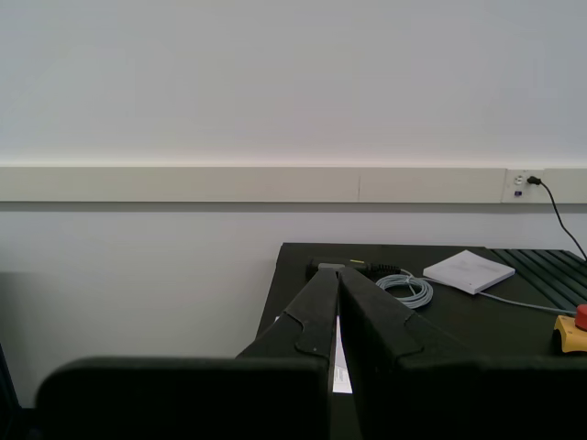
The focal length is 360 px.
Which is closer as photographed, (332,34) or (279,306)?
(279,306)

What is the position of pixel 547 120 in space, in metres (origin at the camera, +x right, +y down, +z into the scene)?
(0.522, -0.214, 0.756)

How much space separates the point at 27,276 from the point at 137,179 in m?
0.444

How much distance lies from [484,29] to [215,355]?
1031mm

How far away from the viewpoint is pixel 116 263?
0.923 meters

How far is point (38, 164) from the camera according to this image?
0.838m

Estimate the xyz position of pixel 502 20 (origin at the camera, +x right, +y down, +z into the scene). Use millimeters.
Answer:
(398, -400, 706)

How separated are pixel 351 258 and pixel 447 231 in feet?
0.817

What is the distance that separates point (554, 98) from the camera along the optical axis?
2.435 ft

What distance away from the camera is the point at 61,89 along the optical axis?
2.587 feet

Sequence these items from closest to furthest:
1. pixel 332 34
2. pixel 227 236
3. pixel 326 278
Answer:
pixel 326 278 → pixel 332 34 → pixel 227 236

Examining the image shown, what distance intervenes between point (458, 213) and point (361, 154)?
0.873 ft

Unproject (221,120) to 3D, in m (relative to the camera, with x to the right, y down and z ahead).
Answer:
(-0.179, -0.221, 0.788)

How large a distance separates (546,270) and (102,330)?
110.1 centimetres

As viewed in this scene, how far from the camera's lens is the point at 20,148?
83.0 centimetres

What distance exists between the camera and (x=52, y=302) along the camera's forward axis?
96.7cm

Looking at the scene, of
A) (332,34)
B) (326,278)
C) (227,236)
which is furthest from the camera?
(227,236)

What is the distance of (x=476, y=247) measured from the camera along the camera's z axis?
0.822 m

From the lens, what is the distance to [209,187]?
32.50 inches

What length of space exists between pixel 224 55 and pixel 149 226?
44.4 centimetres

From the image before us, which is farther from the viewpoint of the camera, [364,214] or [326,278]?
[364,214]

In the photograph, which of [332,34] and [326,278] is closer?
[326,278]

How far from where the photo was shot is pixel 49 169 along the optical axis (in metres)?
0.832
